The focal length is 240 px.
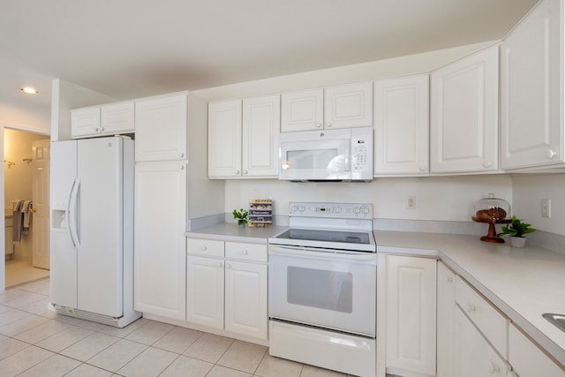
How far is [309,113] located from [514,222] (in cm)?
160

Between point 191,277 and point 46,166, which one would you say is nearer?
point 191,277

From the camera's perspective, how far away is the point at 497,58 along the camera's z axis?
1.38 meters

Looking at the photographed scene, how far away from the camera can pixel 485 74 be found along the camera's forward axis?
4.71 feet

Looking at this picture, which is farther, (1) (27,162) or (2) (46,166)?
(1) (27,162)

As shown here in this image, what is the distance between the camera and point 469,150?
1522mm

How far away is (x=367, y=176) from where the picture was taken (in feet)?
6.09

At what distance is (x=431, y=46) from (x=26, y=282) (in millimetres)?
5441

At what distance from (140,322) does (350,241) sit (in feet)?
6.99

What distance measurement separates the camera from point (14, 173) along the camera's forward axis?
4.22m

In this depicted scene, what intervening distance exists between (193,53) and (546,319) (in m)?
2.57

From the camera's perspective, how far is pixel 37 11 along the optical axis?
155 cm

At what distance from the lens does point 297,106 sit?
207 cm

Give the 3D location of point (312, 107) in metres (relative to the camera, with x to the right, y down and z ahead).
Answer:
(0.26, -0.69, 2.02)

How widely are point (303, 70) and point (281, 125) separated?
69cm

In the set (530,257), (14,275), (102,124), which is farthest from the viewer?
(14,275)

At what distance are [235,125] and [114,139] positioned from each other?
3.55ft

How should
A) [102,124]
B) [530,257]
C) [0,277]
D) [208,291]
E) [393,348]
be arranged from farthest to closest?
[0,277] → [102,124] → [208,291] → [393,348] → [530,257]

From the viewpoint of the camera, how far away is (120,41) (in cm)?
186

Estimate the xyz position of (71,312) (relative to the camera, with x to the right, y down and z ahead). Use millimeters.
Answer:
(-2091, 1228, 2367)

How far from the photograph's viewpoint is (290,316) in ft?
5.74

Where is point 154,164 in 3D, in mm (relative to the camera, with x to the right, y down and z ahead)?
(-1181, -221, 2207)

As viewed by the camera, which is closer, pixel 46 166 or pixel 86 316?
pixel 86 316
